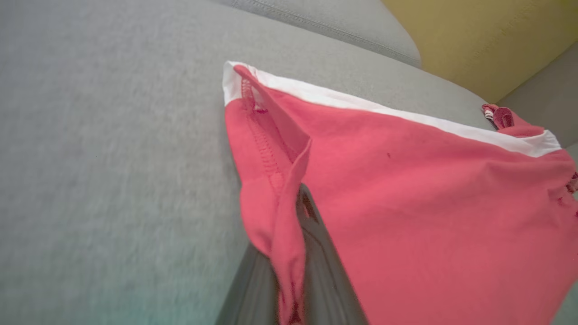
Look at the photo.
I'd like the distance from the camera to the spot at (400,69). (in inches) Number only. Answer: 12.0
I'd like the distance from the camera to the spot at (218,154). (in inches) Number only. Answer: 4.4
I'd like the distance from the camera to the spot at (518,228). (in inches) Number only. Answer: 5.9
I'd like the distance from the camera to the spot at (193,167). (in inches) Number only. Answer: 4.1
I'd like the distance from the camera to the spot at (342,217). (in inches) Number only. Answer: 4.4
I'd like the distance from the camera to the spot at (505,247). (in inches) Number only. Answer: 5.5
